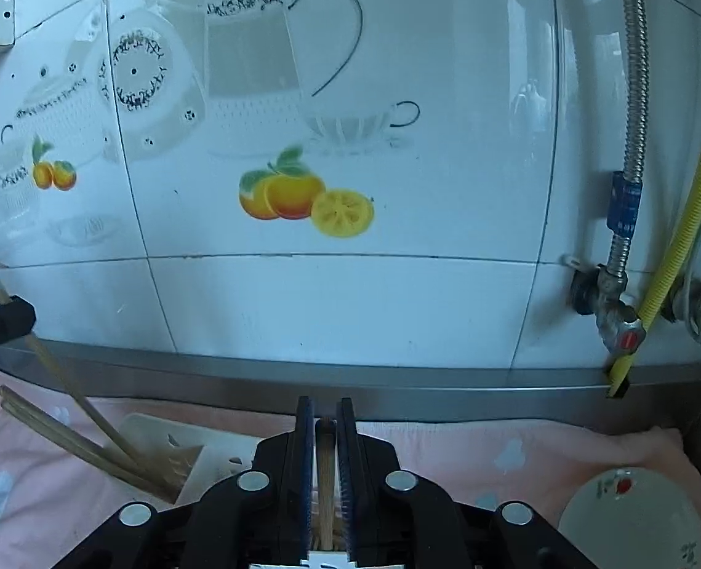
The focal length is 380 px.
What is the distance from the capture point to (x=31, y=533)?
230mm

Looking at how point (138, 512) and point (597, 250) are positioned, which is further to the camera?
point (597, 250)

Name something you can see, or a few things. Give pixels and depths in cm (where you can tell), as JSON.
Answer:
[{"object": "chopstick", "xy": [325, 486]}, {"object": "small white plate", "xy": [634, 536]}, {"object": "white slotted utensil holder", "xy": [173, 439], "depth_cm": 24.6}]

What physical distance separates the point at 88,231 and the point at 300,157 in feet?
0.703

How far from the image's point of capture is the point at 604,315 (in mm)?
237

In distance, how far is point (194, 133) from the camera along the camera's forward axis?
9.72 inches

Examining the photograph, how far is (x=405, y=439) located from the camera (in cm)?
32.6

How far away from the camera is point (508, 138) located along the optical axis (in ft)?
0.763

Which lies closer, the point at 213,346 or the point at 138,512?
the point at 138,512

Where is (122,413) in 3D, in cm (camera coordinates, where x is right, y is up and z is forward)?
(-25.0, -13.9, 34.6)

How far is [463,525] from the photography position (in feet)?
0.207

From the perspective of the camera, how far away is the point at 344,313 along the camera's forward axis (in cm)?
31.3

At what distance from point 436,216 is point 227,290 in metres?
0.181

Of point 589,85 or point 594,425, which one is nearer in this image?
point 589,85

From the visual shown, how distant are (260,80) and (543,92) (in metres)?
0.193

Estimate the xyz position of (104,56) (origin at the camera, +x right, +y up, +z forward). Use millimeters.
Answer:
(-188, 188, 212)

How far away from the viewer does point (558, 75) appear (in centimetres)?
20.5

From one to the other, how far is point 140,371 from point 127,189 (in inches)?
7.42
